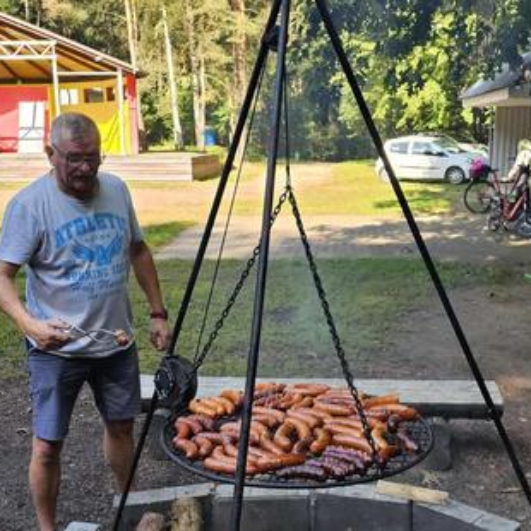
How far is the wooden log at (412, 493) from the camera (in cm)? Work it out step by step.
Opposite edges: (375, 485), (449, 499)
True size ~ 30.0 cm
Apparent size = sqrt((449 - 375)**2 + (499 - 485)**2) = 75 px
Focal length ~ 740 px
Distance = focal length * true size / apparent size = 740 * 30.0 / 75 = 296.0 cm
